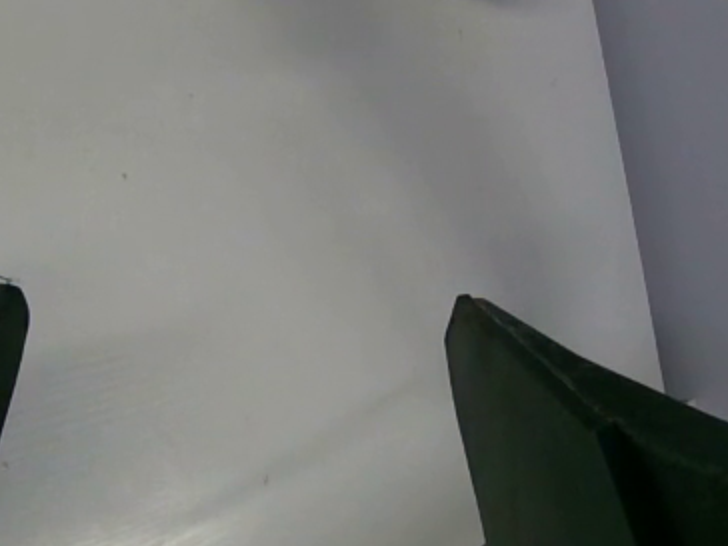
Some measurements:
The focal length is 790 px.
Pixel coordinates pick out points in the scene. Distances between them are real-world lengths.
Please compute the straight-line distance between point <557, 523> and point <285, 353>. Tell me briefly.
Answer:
distance from point <557, 523> to point <285, 353> is roughly 349 millimetres
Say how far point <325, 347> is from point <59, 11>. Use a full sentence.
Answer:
The segment joining point <325, 347> and point <59, 11> has a length of 237 millimetres.
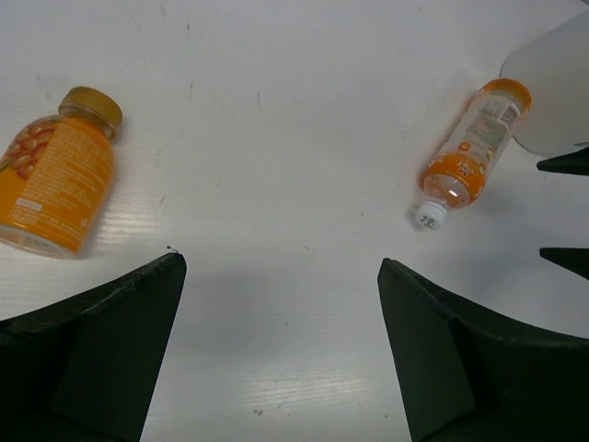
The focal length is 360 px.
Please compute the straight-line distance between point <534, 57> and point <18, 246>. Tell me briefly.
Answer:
distance from point <534, 57> to point <18, 246> is roughly 604 millimetres
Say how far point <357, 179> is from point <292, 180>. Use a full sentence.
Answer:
The segment joining point <357, 179> and point <292, 180> has a length of 79 millimetres.
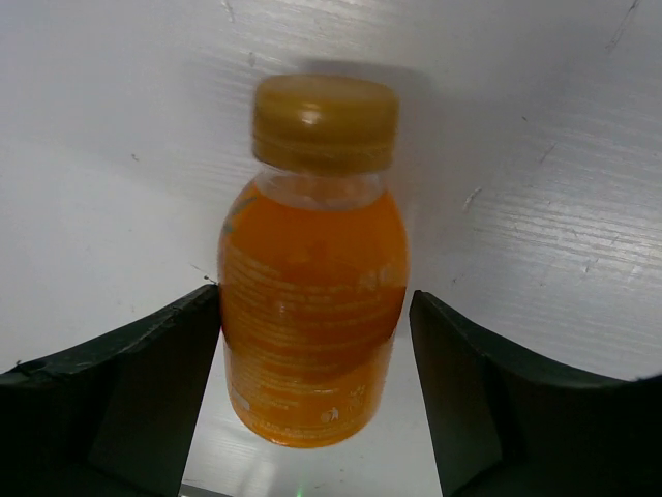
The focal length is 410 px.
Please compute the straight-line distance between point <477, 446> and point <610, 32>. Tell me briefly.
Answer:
distance from point <477, 446> to point <610, 32> is roughly 118 millimetres
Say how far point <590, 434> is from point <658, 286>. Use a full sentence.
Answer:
The segment joining point <590, 434> and point <658, 286> has a length of 144 millimetres.
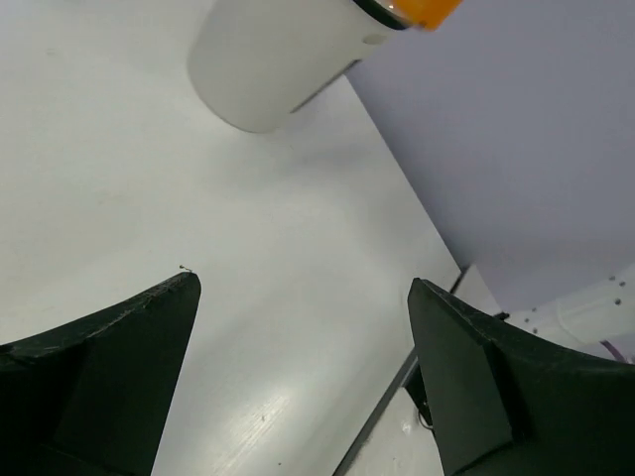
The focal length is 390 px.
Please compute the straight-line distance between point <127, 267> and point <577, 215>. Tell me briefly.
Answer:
distance from point <127, 267> to point <577, 215> is roughly 736 millimetres
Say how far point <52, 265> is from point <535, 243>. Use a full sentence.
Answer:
The segment joining point <52, 265> and point <535, 243> has a length of 783 millimetres.
